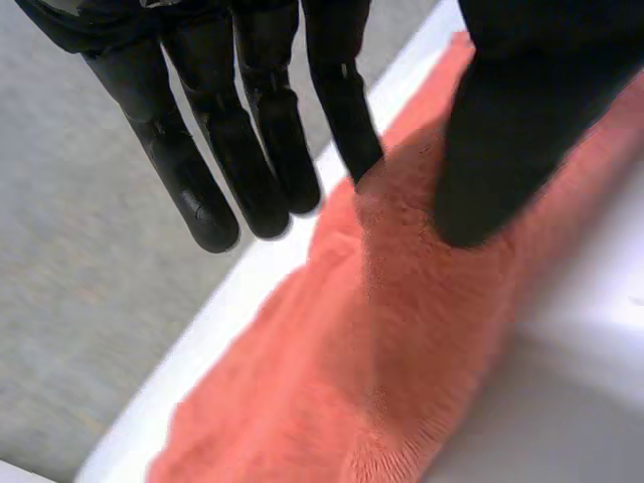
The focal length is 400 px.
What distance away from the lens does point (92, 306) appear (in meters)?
0.614

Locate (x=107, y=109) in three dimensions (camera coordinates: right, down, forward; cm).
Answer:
(-33.1, -20.8, 60.1)

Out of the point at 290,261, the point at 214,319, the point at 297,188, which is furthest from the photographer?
the point at 214,319

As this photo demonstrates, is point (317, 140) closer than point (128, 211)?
No

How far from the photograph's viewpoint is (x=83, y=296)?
0.608m

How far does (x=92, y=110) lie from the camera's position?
0.593 metres

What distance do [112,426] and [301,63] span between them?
0.701 meters

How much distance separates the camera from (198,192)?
0.123 meters

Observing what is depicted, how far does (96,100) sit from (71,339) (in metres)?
0.370

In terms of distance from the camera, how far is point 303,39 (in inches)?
28.19

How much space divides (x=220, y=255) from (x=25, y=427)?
1.268 ft

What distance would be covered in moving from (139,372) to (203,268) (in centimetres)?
20.1

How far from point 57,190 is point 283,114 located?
22.96 inches

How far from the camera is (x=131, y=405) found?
634mm

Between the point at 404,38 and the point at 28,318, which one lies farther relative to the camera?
the point at 404,38

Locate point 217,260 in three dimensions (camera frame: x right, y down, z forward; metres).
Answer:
(-0.183, 0.027, 0.688)

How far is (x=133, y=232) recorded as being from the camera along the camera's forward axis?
630mm

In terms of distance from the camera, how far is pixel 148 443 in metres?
0.463

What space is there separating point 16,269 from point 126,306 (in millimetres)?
158

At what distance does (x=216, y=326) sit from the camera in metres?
0.540

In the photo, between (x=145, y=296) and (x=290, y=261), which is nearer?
(x=290, y=261)

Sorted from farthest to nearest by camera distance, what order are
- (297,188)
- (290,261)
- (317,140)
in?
1. (317,140)
2. (290,261)
3. (297,188)

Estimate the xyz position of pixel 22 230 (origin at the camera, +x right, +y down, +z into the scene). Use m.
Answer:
(-0.438, -0.020, 0.570)
